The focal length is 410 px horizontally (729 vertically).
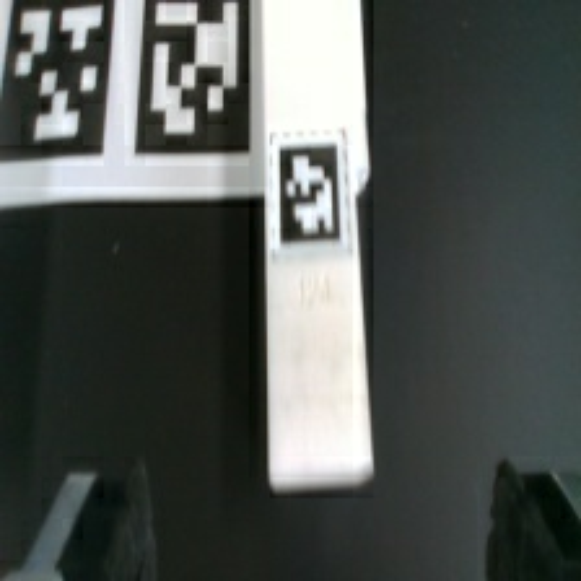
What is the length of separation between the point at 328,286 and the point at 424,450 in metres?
0.054

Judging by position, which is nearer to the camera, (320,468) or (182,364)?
(320,468)

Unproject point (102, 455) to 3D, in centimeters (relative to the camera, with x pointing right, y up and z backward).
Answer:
(-7.0, -3.5, -15.0)

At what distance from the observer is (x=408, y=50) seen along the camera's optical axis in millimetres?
181

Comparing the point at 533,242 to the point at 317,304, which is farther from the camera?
the point at 533,242

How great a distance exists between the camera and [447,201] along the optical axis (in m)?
0.168

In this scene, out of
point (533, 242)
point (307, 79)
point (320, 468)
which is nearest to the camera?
point (320, 468)

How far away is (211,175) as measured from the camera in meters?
0.171

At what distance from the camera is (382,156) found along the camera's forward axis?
6.78 inches

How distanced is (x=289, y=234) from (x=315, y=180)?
0.046 ft

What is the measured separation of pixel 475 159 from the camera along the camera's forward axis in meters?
0.171

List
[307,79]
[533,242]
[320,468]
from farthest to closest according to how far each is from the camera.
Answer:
[533,242], [307,79], [320,468]

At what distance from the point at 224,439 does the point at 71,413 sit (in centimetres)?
5.8

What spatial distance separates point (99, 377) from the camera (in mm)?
156

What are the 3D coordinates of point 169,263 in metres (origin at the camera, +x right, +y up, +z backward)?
(-0.050, 0.005, -0.164)

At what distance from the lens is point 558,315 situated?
15.9 centimetres

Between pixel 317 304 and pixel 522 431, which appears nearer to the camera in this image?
pixel 317 304

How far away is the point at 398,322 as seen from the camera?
159mm

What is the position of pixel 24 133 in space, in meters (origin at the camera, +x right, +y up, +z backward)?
(-0.115, 0.036, -0.175)

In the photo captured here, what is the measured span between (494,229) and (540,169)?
2.6 centimetres

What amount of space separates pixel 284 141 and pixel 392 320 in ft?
0.191

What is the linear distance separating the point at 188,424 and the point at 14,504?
0.208 feet

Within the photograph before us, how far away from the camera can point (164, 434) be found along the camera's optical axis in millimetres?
152
